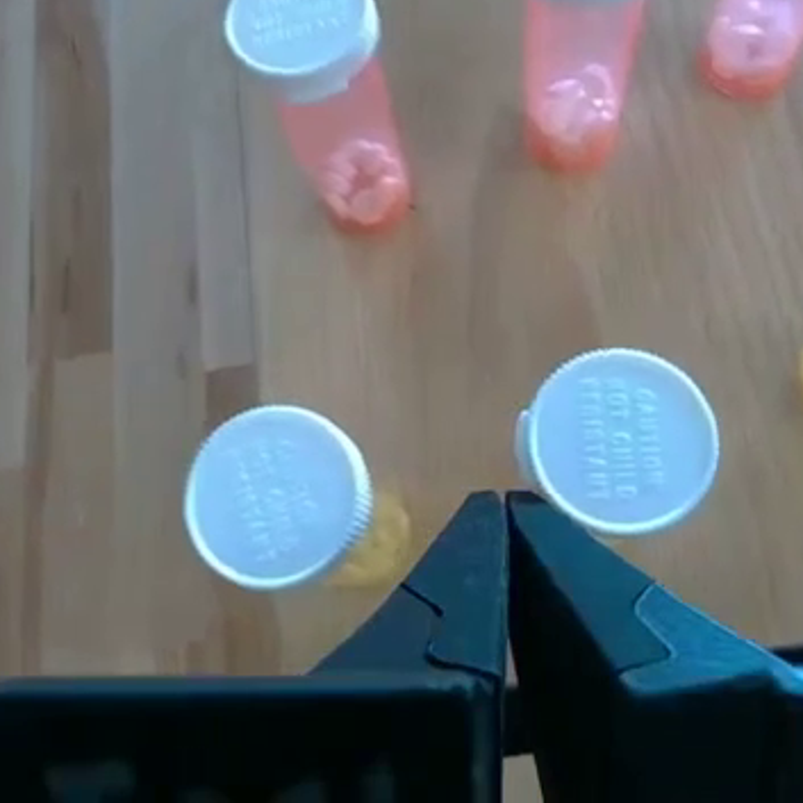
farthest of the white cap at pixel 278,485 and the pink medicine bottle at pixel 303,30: pink medicine bottle
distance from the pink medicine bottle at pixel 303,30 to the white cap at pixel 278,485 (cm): 8.0
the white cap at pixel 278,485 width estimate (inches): 1.0
